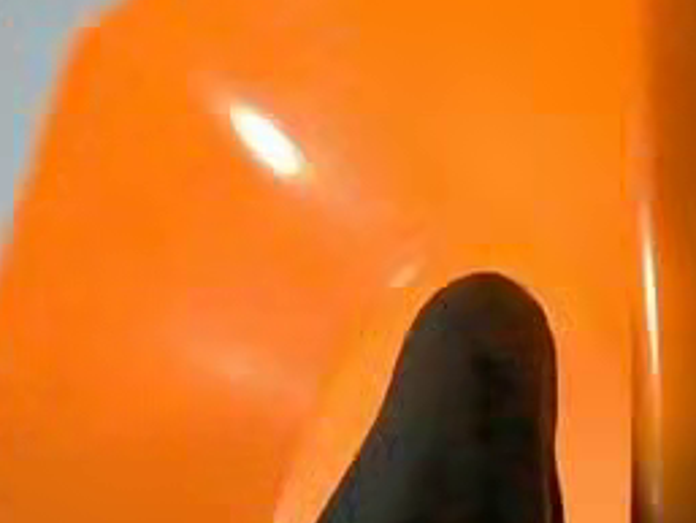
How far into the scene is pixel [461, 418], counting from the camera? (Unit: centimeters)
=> I'd say 7.2 centimeters.
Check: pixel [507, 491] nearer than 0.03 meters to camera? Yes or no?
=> no
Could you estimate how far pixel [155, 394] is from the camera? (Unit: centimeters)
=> About 22.0 centimeters.
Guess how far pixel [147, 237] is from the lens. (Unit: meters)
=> 0.219 meters, roughly.
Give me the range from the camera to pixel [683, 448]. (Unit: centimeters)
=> 6.5 centimeters.
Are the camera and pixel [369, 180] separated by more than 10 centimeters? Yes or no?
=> yes
